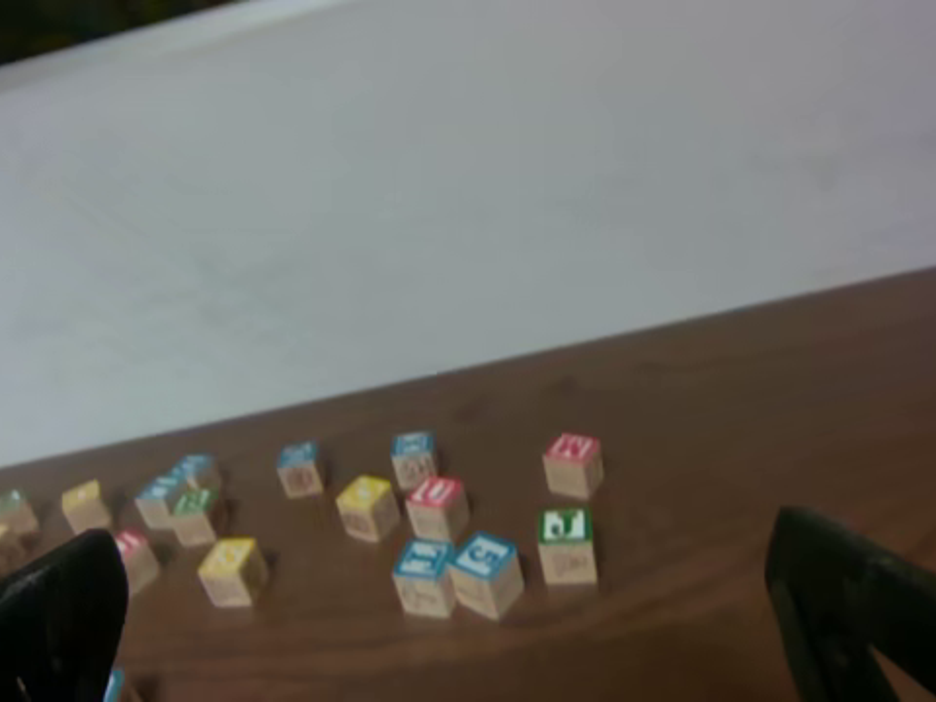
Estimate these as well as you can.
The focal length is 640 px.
Input: How much space is there between your fingertips and the green block seen at (564, 527), in cm?
Output: 29.1 cm.
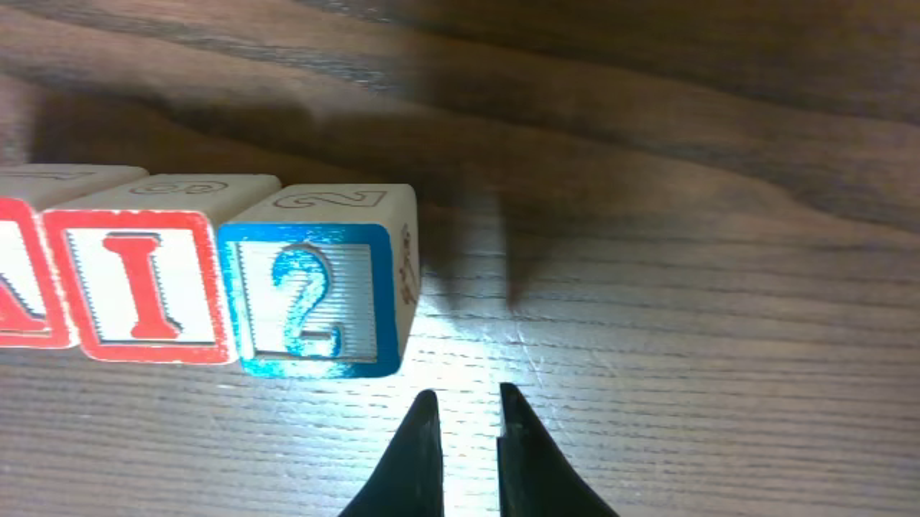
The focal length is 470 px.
Input: How much space is there between your fingertips and the red-faced block seen at (36, 185), in cm?
Output: 9.0 cm.
